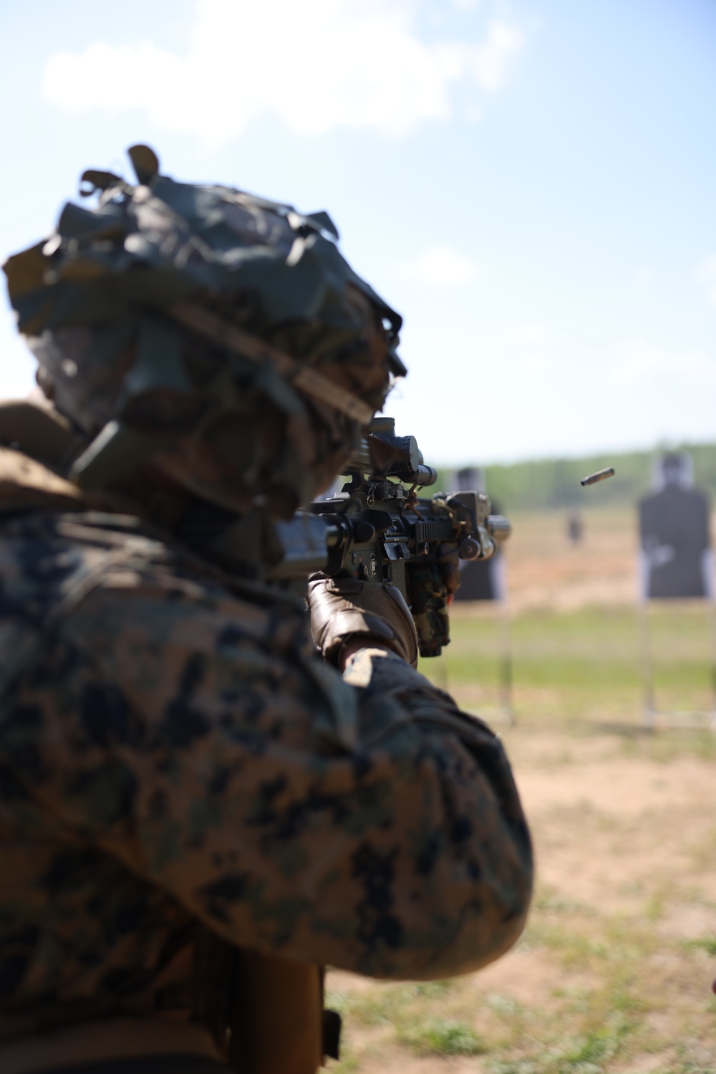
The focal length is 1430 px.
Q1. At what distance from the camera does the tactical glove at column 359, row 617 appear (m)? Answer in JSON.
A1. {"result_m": 1.45}

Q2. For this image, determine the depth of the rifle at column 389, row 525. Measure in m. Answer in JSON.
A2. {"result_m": 1.70}

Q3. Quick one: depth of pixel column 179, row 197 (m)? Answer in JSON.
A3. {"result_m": 1.20}

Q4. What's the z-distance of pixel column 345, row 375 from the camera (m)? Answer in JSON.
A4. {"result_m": 1.23}

